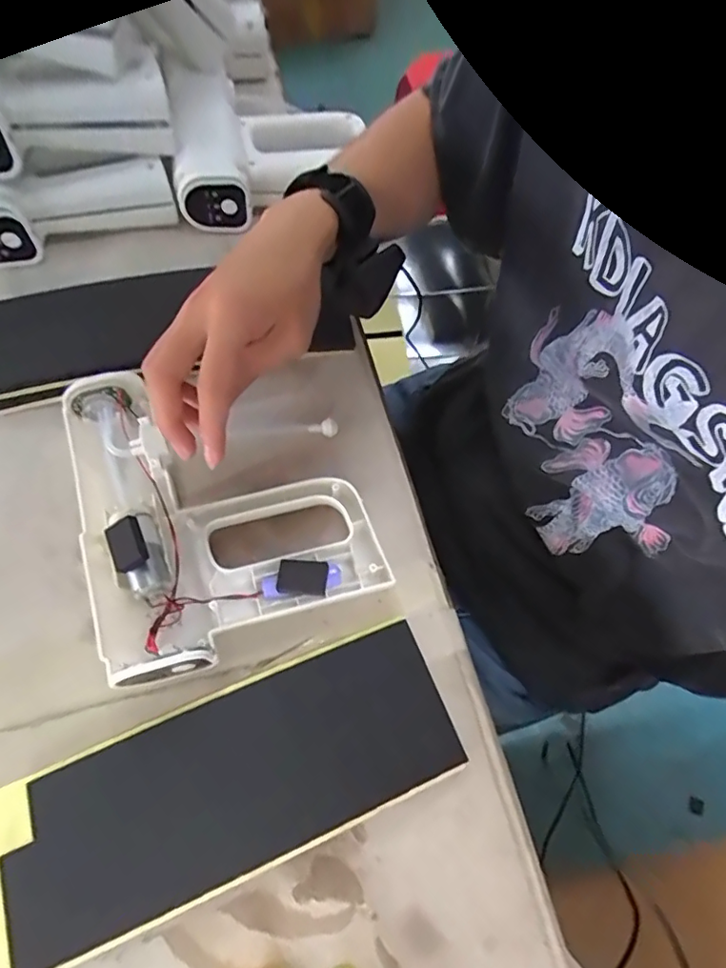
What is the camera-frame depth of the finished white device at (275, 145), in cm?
50.8
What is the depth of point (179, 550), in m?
0.357
